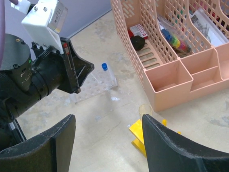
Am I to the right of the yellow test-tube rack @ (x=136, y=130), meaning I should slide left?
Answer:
no
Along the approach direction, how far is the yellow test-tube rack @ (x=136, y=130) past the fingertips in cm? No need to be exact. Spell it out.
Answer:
seven centimetres
